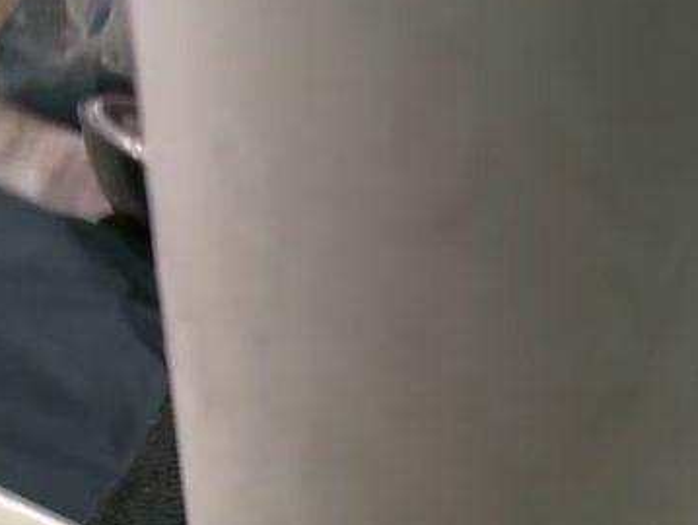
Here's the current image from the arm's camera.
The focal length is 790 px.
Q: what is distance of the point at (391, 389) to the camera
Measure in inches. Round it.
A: 2 inches.
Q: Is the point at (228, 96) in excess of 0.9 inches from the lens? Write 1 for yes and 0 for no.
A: 1
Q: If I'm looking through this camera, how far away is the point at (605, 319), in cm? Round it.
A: 5 centimeters.
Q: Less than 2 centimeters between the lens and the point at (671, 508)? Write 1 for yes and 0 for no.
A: 0
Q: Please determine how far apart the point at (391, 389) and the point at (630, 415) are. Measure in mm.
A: 16 millimeters.
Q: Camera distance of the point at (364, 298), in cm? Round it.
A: 5 centimeters.
